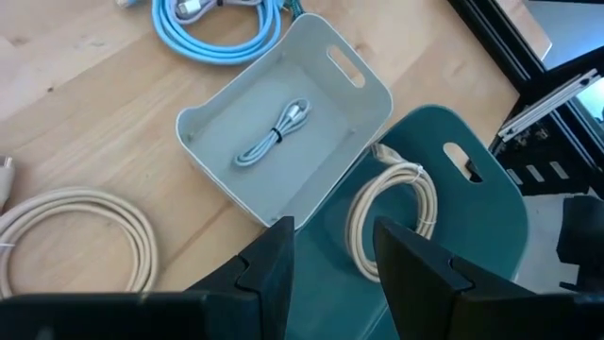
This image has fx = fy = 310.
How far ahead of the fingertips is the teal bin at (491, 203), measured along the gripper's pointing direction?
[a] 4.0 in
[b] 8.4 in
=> [b]
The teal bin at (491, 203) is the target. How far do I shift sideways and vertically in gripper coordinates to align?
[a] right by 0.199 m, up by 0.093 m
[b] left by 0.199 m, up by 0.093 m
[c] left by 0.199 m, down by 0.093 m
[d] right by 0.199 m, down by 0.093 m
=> [d]
